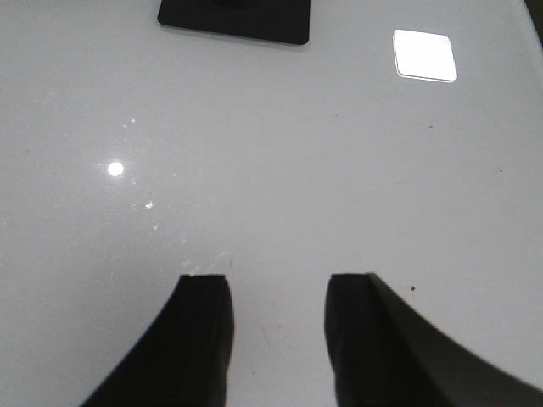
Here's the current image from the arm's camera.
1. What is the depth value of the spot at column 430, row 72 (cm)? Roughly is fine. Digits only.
47
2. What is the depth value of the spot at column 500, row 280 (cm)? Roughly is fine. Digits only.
36
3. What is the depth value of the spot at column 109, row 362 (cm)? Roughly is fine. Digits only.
29
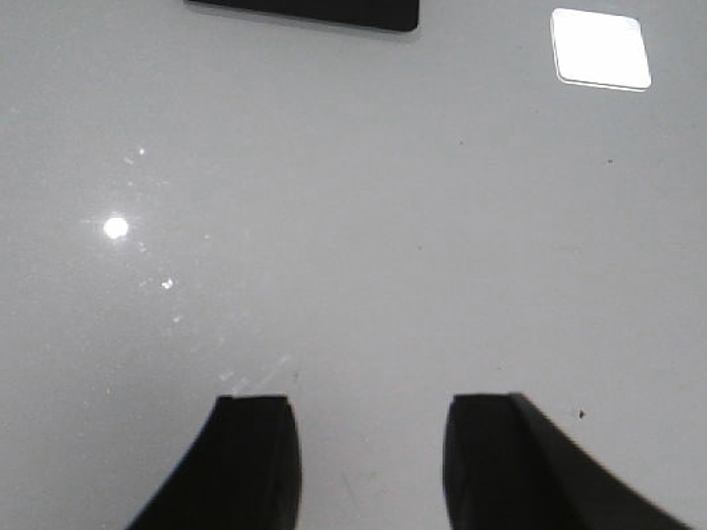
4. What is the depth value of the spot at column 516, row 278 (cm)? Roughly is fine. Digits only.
38
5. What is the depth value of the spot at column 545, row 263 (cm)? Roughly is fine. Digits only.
38
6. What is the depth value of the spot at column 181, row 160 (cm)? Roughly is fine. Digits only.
39
